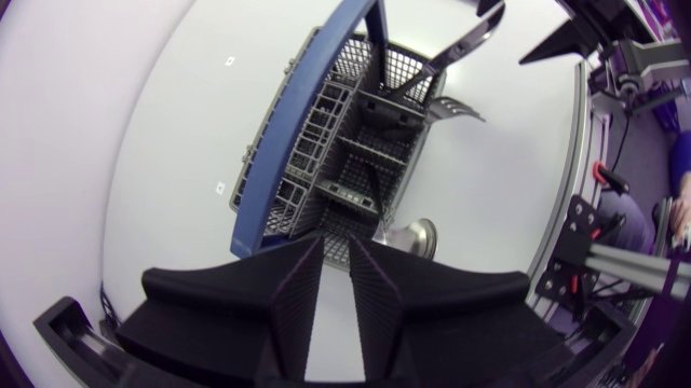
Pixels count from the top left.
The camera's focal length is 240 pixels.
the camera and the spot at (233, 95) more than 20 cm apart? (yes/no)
Yes.
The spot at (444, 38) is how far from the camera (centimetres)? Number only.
32.1
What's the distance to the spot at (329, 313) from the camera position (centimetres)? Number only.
32.5
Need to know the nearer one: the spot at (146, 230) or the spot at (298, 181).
spot at (298, 181)
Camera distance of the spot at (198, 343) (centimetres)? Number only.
3.2
